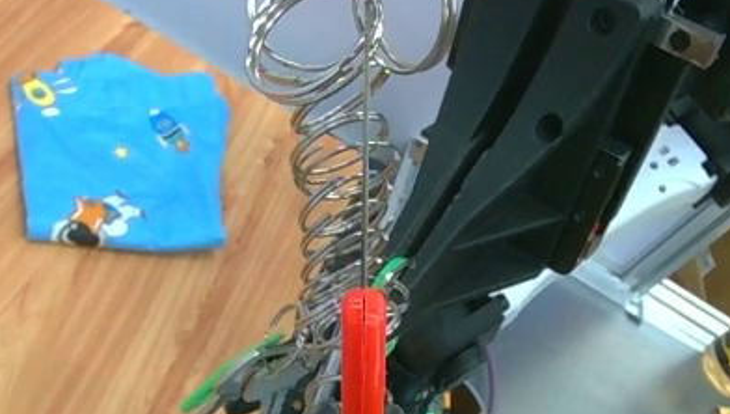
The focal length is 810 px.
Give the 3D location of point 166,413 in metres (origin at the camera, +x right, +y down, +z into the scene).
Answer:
(-0.138, 0.143, 0.545)

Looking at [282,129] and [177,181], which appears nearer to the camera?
[177,181]

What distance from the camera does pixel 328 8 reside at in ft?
2.604

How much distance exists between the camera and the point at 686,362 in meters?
0.850

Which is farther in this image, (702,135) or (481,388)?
(481,388)

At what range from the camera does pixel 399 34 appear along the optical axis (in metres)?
0.797

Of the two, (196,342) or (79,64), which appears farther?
(79,64)

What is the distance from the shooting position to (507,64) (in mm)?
246

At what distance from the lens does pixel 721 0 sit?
0.295 meters

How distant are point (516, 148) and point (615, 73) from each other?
34 millimetres

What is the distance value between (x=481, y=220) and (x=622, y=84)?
0.057m

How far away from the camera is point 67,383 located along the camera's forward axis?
1.731 feet

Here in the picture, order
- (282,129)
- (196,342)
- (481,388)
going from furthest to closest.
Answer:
1. (282,129)
2. (481,388)
3. (196,342)

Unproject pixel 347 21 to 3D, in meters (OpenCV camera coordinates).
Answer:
(-0.017, -0.174, 0.794)

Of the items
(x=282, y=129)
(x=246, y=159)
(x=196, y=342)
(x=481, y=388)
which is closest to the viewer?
(x=196, y=342)

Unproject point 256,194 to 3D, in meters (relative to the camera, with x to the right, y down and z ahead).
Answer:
(-0.096, -0.009, 0.716)

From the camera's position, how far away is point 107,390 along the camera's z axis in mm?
536

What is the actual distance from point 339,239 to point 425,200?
8.1 centimetres

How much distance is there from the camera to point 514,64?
0.246m

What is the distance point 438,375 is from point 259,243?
0.217m

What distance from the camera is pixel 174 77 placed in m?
0.723

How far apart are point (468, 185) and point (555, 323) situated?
1.919 ft

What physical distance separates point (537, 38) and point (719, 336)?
755mm
